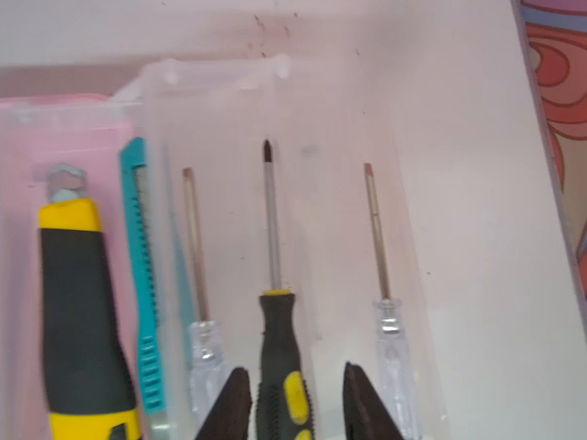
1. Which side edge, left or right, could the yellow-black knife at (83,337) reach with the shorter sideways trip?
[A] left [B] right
[A]
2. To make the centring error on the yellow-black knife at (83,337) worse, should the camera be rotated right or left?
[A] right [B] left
[A]
